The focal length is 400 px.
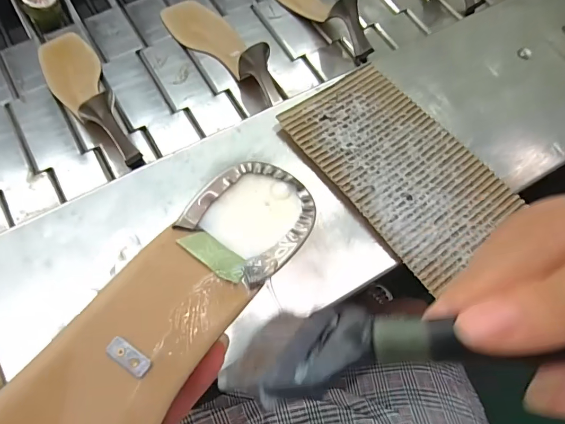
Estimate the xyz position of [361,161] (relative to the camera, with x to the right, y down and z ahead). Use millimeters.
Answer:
(91, -58, 474)

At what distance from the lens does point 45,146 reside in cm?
51.3

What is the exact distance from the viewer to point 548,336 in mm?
94

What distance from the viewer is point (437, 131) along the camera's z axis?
0.50 metres

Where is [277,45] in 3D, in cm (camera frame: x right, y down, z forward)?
(-0.8, -24.8, 61.3)

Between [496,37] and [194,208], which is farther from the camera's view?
[496,37]

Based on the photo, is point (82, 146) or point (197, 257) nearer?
point (197, 257)

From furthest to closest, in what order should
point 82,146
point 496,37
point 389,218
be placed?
point 496,37
point 82,146
point 389,218

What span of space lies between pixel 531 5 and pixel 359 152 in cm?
38.8

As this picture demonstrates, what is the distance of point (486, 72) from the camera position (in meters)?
0.55

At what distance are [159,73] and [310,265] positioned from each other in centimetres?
35.9

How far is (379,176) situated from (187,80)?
0.30 metres

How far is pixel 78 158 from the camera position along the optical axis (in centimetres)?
51.1

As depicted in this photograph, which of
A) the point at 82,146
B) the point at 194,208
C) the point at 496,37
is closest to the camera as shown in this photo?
the point at 194,208

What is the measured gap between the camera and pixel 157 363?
13.1 centimetres

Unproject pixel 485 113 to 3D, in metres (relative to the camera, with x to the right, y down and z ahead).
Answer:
(0.260, -0.126, 0.533)

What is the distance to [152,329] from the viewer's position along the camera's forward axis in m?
0.13

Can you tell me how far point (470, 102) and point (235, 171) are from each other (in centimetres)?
46.7

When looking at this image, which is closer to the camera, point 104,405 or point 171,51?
point 104,405

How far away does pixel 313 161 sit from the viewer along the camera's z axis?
0.47 meters

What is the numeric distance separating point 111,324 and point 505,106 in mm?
557

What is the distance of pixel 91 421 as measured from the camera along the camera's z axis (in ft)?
0.41

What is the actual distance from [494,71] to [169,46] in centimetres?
45.5
